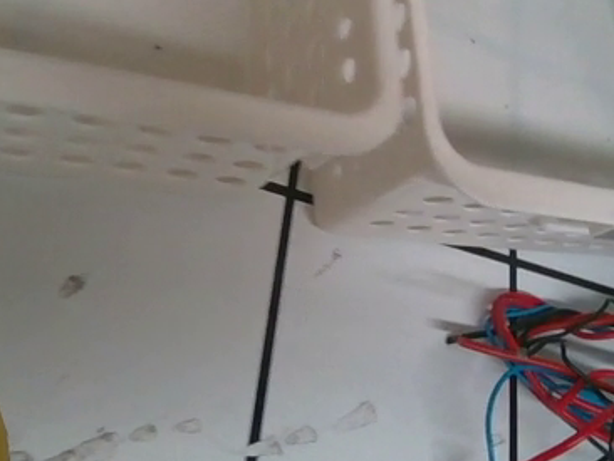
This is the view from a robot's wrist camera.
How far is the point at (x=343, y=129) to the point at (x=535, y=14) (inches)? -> 8.5 inches
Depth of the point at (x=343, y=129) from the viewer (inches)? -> 5.8 inches
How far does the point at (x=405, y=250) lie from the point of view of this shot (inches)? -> 9.8 inches
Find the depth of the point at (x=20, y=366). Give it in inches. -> 7.2 inches
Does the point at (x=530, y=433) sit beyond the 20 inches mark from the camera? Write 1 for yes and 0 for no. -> 0
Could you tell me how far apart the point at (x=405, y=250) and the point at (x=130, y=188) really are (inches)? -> 4.0 inches
